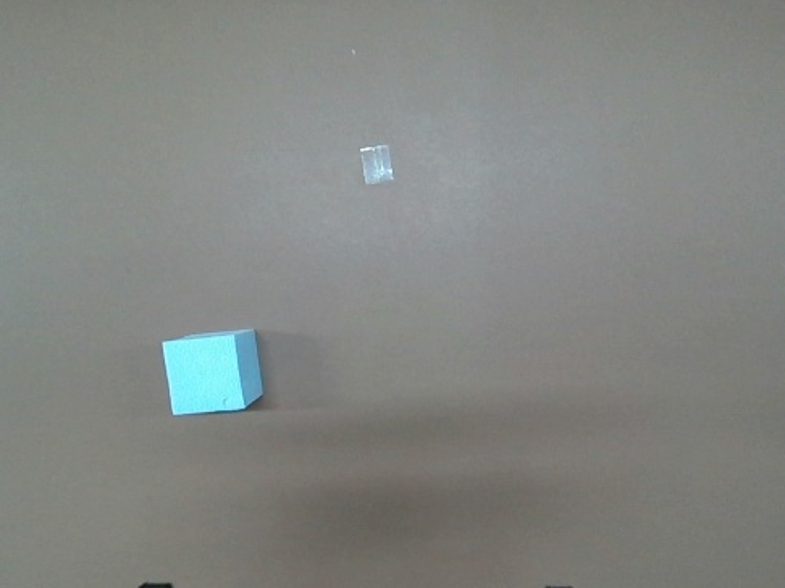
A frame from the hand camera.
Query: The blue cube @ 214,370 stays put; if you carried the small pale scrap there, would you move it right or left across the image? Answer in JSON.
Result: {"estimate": "left"}
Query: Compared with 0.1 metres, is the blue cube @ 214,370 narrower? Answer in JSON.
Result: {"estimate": true}
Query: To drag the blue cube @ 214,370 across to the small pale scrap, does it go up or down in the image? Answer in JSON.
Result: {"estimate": "up"}
